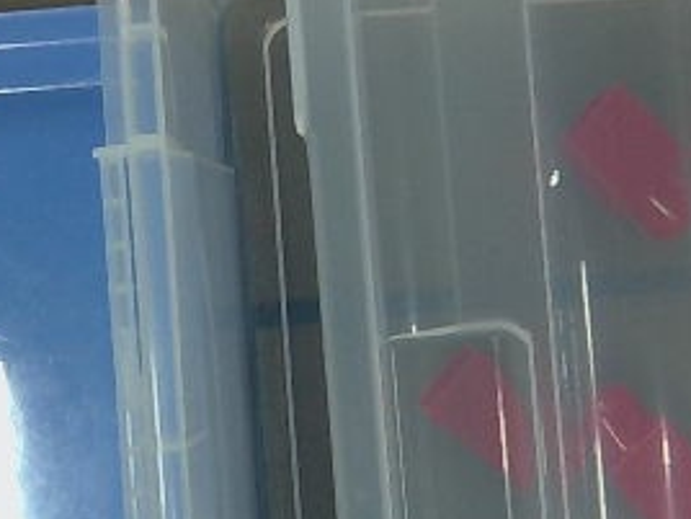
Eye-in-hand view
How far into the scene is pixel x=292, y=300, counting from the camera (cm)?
It's roughly 47.3 cm from the lens.
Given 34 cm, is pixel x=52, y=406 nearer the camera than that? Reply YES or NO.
NO
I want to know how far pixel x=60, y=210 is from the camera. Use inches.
Its depth is about 18.5 in.
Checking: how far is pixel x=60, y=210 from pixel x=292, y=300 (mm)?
Just about 99 mm.
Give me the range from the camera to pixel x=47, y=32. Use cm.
Around 44.4 cm.
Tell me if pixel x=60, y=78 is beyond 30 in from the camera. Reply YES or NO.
NO
